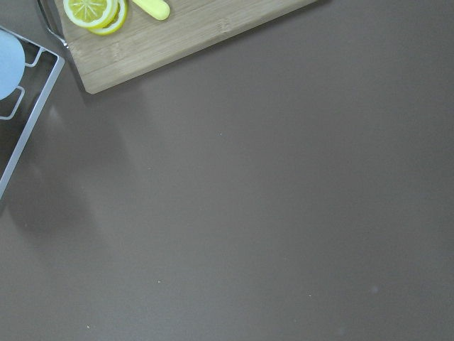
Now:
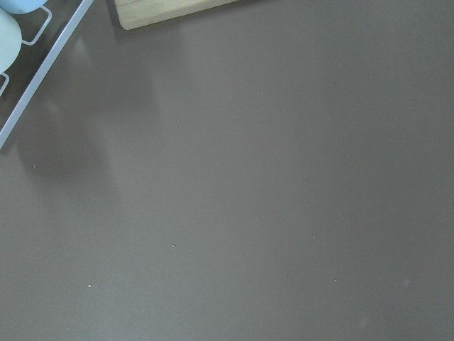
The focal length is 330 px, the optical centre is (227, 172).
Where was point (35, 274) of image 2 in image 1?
[39, 322]
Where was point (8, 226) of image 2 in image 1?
[10, 282]
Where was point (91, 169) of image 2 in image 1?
[76, 221]
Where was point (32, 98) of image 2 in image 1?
[16, 165]
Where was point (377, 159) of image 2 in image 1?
[331, 180]
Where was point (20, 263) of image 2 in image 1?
[24, 314]
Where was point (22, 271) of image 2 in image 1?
[26, 320]
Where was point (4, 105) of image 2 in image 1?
out of view
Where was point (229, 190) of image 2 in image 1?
[202, 224]
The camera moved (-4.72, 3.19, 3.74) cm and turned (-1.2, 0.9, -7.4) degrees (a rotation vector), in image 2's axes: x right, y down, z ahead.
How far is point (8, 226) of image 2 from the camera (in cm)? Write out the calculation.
In image 1: (10, 282)
Lens distortion: small
With the camera's turn undone = (10, 282) rotated by (1.2, -0.9, 7.4) degrees = (-8, 246)
Disparity in y = 246 - 226 = 20 px
Pixels from centre = 246 - 172 = 74 px
Depth = (focal length · move down - pixels from centre · move ahead) / disparity = (330 · 3.19 - 74 · 3.74) / 20 = (1052.7 - 276.76) / 20 = 775.94 / 20 = 38.8 cm
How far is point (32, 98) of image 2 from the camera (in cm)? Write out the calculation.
In image 1: (16, 165)
Lens distortion: small
With the camera's turn undone = (16, 165) rotated by (1.2, -0.9, 7.4) degrees = (11, 130)
Disparity in y = 130 - 98 = 32 px
Pixels from centre = 130 - 172 = -42 px
Depth = (focal length · move down - pixels from centre · move ahead) / disparity = (330 · 3.19 - (-42) · 3.74) / 32 = (1052.7 - (-157.08)) / 32 = 1209.78 / 32 = 37.8 cm
